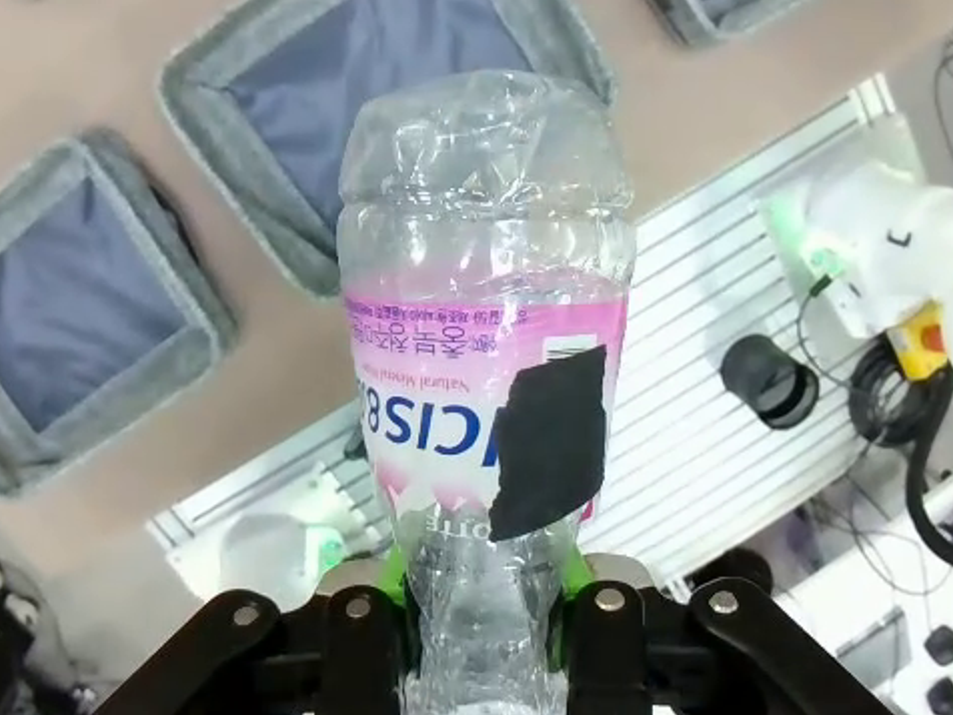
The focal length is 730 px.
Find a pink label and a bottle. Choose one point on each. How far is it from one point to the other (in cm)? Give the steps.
Pink label: pixel (437, 365), depth ≈ 10.0 cm
Bottle: pixel (485, 239), depth ≈ 9.7 cm
Offset in the image plane ≈ 1.8 cm
Depth offset = 10.0 - 9.7 = 0.3 cm
Straight-line distance = √(offset in the image plane² + depth offset²) = √(1.8² + 0.3²) = 1.8 cm
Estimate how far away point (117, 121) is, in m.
0.549
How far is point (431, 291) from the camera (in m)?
0.098
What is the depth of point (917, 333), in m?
0.759
